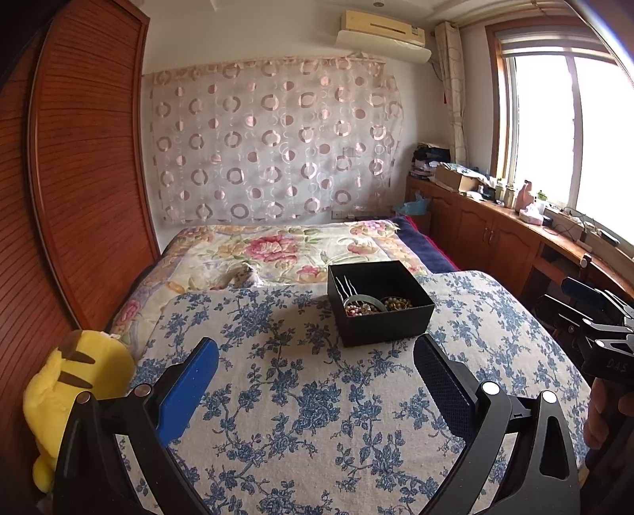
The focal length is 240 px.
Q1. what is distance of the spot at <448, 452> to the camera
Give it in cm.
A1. 17.1 cm.

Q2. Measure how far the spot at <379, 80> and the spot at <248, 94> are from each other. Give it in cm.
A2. 115.1 cm.

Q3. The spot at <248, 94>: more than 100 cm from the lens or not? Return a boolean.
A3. True

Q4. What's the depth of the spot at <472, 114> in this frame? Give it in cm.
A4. 150.3 cm.

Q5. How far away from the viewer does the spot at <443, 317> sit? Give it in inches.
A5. 14.0 in.

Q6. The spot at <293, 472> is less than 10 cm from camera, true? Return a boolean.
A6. False

